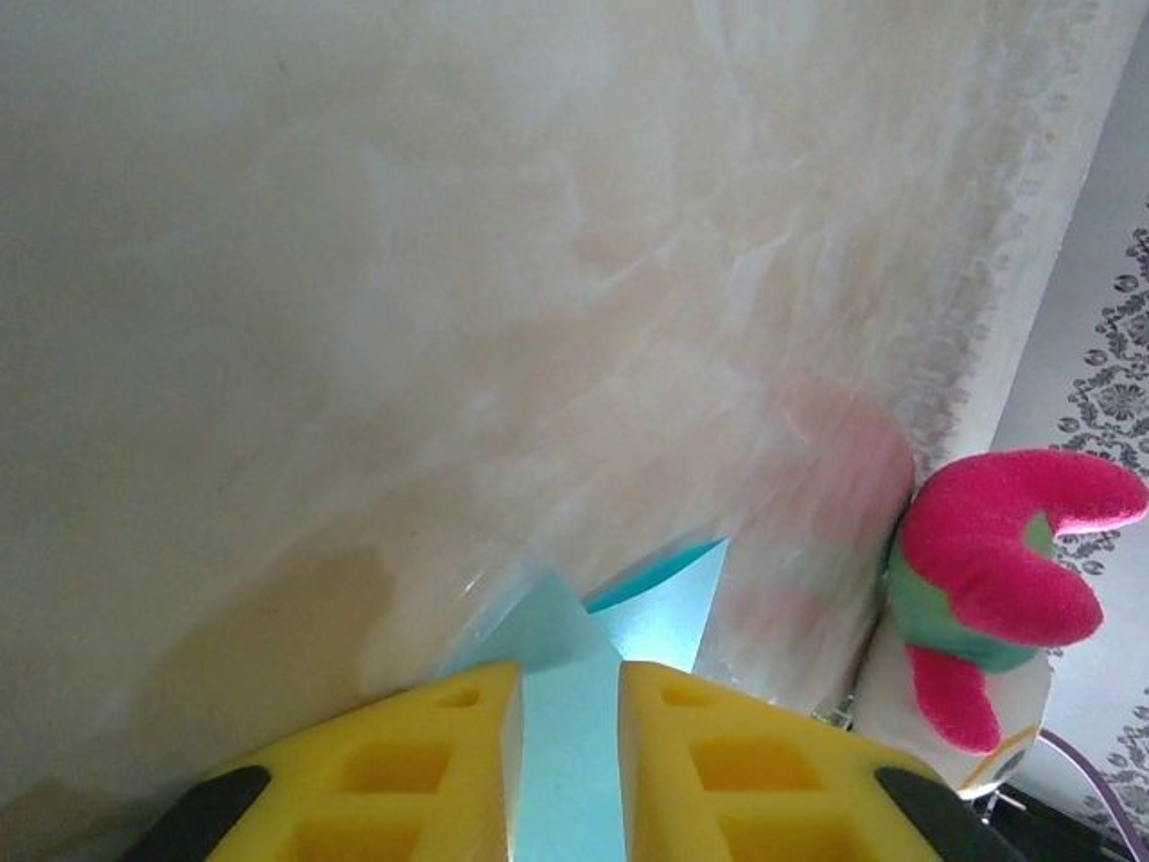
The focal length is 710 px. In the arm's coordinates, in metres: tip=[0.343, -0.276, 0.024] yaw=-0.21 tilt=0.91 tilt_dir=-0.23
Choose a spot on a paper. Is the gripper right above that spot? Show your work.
Paper: pixel (652, 615)
Going straight down, the gripper lands at: (524, 667)
Offset right in the image: about 0.035 m
Offset up in the image: about -0.014 m (measured parallel to the ground, though from here the point appears above the landing spot)
Image right, in the arm's axes = (cos(yaw), sin(yaw)) = (cos(-0.21), sin(-0.21)) = (0.978, -0.208)
Image up, in the arm's axes = (-sin(yaw), cos(yaw)) = (0.208, 0.978)
Move = offset right * image right + offset up * image up = 0.035 * (0.978, -0.208) + (-0.014) * (0.208, 0.978) = (0.031, -0.021) m
Goal = tip + move = (0.343, -0.276) + (0.031, -0.021) = (0.374, -0.297) m
Length of the move = sqrt(0.031^2 + (-0.021)^2) = 0.037 m
Lined up (within 0.02 m)? 0.037 >= 0.02, so no
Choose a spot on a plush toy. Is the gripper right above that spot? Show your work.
Plush toy: pixel (982, 597)
Going straight down, the gripper lands at: (524, 667)
Offset right in the image: about 0.215 m
Offset up in the image: about -0.105 m (measured parallel to the ground, though from here the point appears above the landing spot)
Image right, in the arm's axes = (cos(yaw), sin(yaw)) = (cos(-0.21), sin(-0.21)) = (0.978, -0.208)
Image up, in the arm's axes = (-sin(yaw), cos(yaw)) = (0.208, 0.978)
Move = offset right * image right + offset up * image up = 0.215 * (0.978, -0.208) + (-0.105) * (0.208, 0.978) = (0.188, -0.147) m
Goal = tip + move = (0.343, -0.276) + (0.188, -0.147) = (0.531, -0.423) m
Length of the move = sqrt(0.188^2 + (-0.147)^2) = 0.239 m
Lined up (within 0.02 m)? 0.239 >= 0.02, so no
